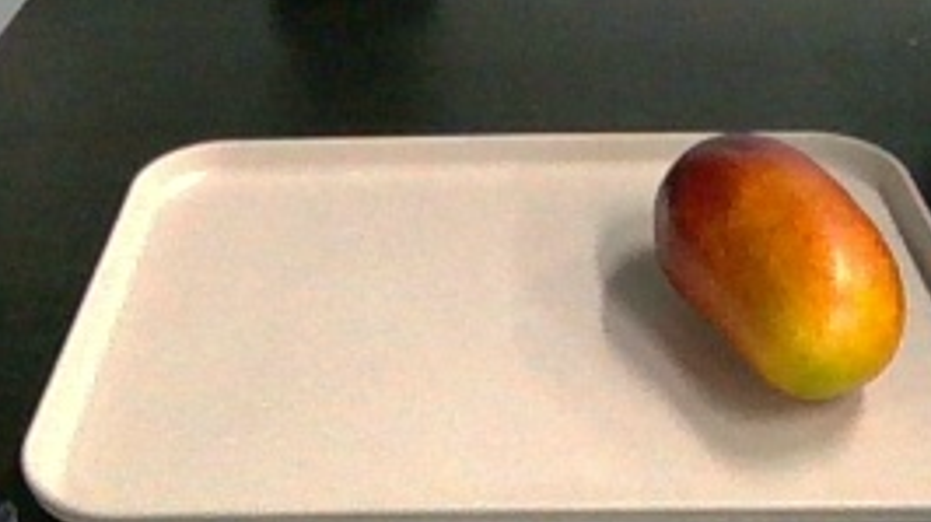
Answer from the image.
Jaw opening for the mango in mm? 61
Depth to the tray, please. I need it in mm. 489
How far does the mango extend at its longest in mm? 98
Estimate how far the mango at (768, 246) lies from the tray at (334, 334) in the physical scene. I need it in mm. 152
